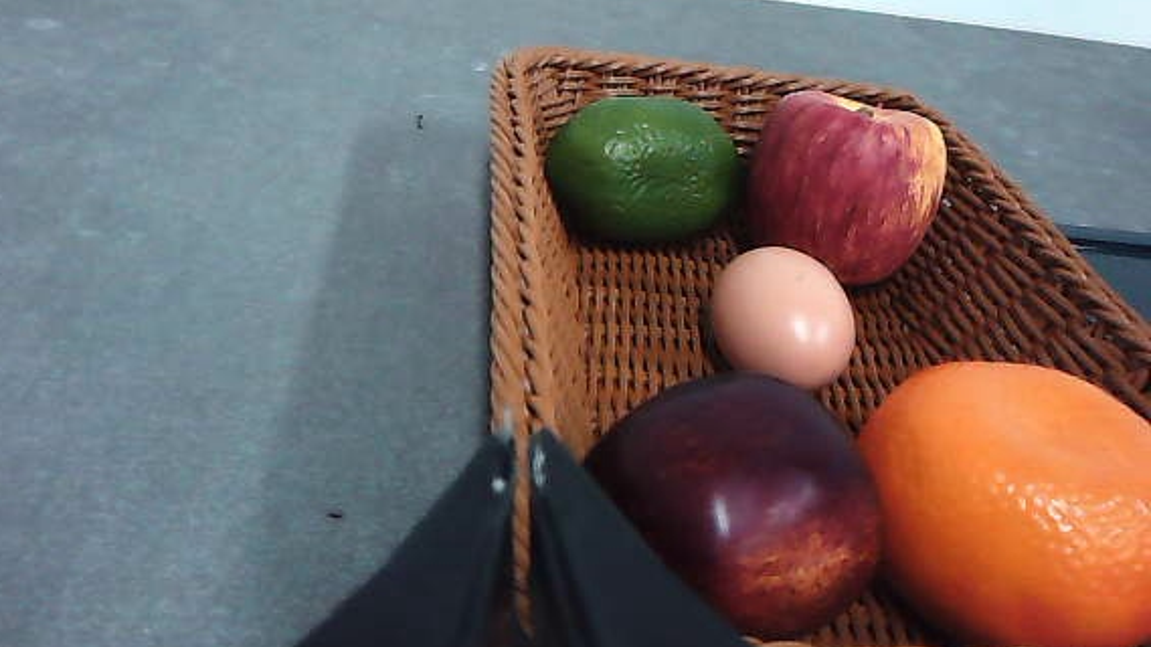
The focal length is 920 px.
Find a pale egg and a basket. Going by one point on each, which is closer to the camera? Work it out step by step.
Pale egg: at (781, 316), depth ≈ 28.4 cm
Basket: at (537, 261), depth ≈ 25.7 cm
Comparison: 25.7 < 28.4
Closer: basket
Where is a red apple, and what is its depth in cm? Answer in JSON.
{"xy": [844, 182], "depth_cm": 32.9}
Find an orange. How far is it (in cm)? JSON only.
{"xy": [1016, 502], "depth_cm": 20.5}
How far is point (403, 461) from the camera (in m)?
0.274
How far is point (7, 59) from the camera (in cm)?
45.8
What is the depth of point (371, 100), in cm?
47.9
